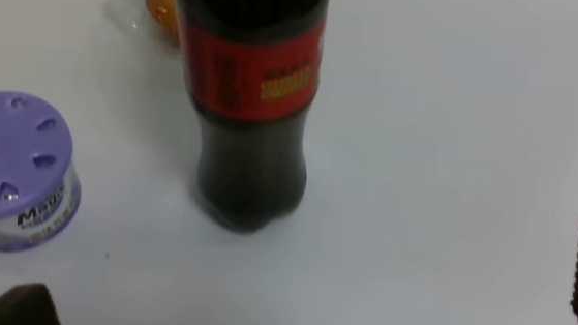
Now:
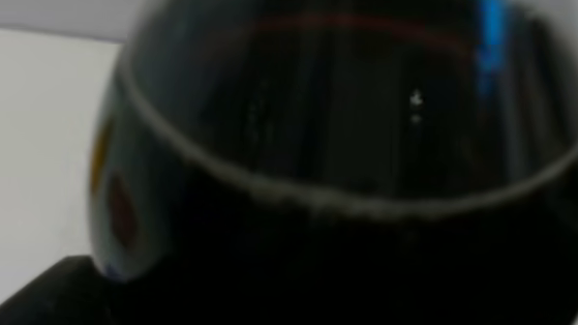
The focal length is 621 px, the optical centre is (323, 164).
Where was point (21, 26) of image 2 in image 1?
out of view
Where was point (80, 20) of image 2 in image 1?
out of view
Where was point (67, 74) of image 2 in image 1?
out of view
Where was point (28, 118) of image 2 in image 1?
out of view
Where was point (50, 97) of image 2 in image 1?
out of view
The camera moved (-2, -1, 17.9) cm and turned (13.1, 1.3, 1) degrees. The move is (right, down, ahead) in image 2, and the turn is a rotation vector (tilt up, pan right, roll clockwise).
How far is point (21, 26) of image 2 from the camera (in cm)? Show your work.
Match in image 1: out of view, so can't triangulate
Estimated depth: about 39.9 cm
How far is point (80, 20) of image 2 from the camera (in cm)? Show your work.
Match in image 1: out of view, so can't triangulate
Estimated depth: about 39.5 cm
